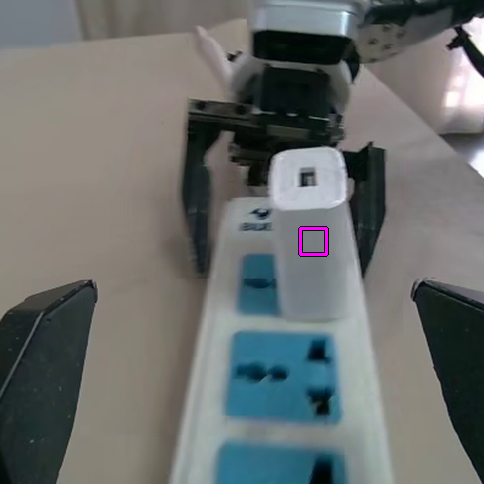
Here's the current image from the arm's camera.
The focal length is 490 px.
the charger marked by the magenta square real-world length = 5.8cm.
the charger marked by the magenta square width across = 2.4cm.
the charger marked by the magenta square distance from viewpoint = 14.9cm.
